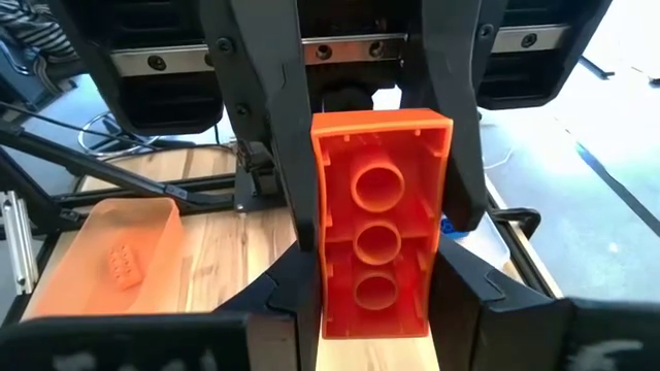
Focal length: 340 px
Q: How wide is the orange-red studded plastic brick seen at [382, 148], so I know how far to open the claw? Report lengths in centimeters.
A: 3.0 cm
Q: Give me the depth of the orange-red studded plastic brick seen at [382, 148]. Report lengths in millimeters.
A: 80 mm
